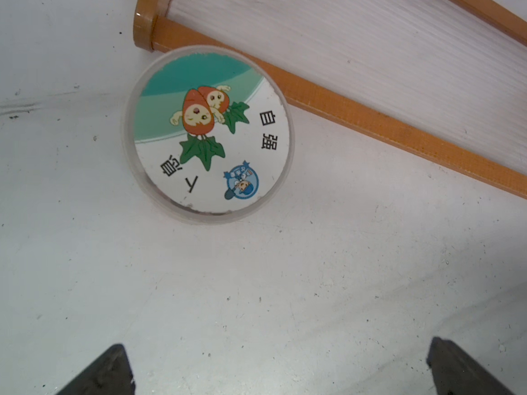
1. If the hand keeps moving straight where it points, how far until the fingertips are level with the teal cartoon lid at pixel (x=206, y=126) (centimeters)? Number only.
8.0
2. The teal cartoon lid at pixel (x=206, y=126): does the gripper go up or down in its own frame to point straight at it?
up
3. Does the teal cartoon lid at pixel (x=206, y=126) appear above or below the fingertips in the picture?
above
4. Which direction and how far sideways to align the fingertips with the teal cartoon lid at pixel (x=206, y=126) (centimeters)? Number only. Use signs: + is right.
-3.3
